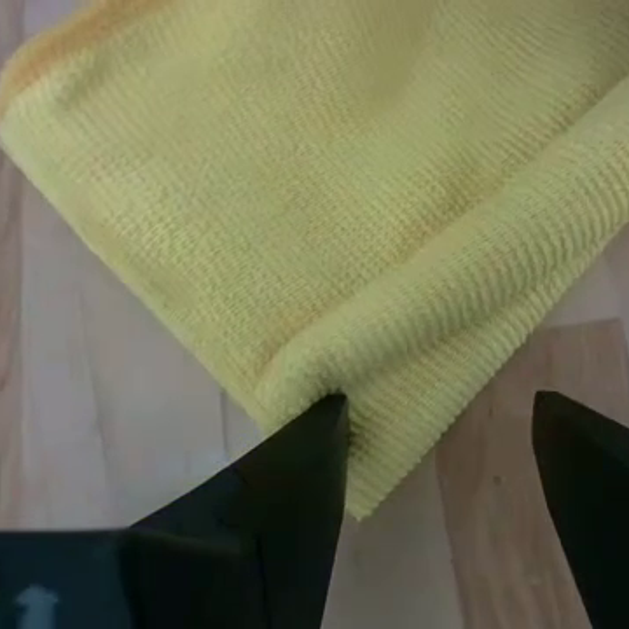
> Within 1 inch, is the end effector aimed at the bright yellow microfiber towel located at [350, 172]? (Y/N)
N
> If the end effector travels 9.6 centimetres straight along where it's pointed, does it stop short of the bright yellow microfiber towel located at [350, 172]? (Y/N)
N
